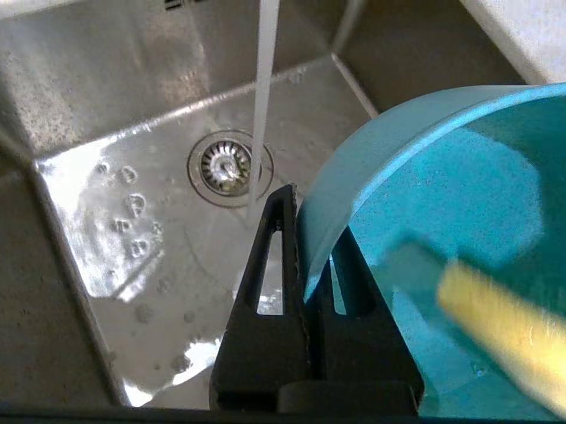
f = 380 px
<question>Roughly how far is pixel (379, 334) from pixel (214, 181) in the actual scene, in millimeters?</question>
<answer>around 437 millimeters</answer>
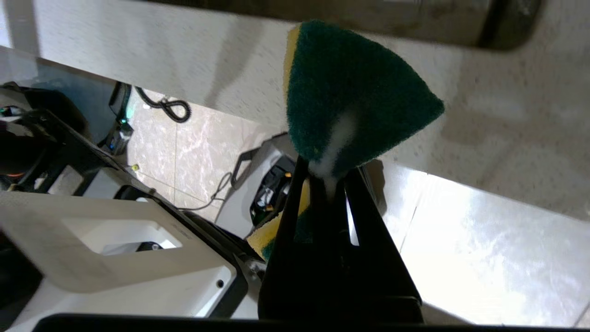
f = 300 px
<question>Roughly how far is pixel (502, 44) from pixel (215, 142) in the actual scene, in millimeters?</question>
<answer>around 1360 millimeters</answer>
